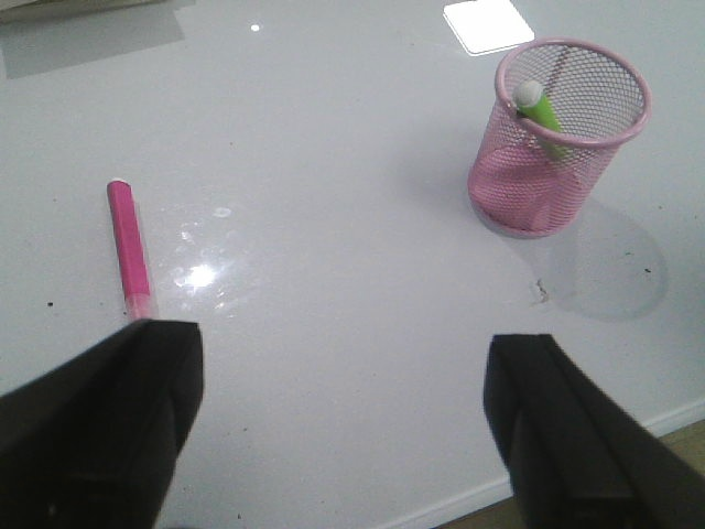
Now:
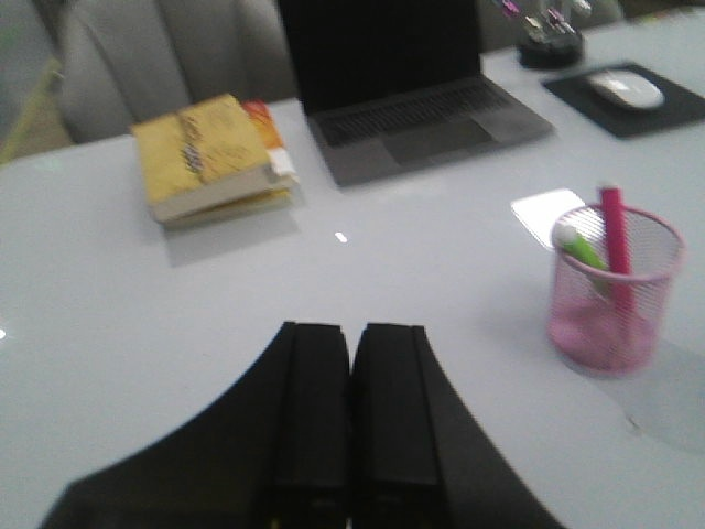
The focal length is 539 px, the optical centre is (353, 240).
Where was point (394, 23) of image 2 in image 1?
out of view
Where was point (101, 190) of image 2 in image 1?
out of view
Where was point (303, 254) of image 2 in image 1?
[190, 71]
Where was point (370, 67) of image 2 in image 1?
out of view
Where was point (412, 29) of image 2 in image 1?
out of view
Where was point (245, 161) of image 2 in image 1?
out of view
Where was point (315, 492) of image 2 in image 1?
on the gripper
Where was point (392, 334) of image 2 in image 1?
on the gripper
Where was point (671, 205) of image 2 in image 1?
[630, 39]
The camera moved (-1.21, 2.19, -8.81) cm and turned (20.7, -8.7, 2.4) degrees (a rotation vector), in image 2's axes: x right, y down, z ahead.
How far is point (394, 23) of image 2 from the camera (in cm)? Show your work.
In image 1: out of view, so can't triangulate
Estimated depth ≈ 81.1 cm
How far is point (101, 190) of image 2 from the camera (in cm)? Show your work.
In image 1: out of view, so can't triangulate
Estimated depth ≈ 75.3 cm
